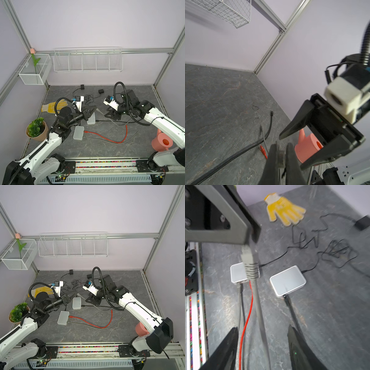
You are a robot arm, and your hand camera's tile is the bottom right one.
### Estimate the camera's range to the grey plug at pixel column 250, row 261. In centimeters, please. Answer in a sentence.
From the lens, the grey plug at pixel column 250, row 261 is about 8.5 cm away.

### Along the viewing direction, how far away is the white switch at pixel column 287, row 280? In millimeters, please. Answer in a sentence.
Relative to the camera, the white switch at pixel column 287, row 280 sits at a depth of 356 mm.

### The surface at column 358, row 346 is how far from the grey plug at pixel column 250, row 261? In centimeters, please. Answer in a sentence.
From the grey plug at pixel column 250, row 261 to the surface at column 358, row 346 it is 37.1 cm.

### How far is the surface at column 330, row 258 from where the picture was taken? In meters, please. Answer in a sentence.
The estimated depth of the surface at column 330, row 258 from the camera is 0.410 m.

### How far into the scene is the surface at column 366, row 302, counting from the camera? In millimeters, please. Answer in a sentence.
The range from the camera to the surface at column 366, row 302 is 354 mm.

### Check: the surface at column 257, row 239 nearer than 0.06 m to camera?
No.

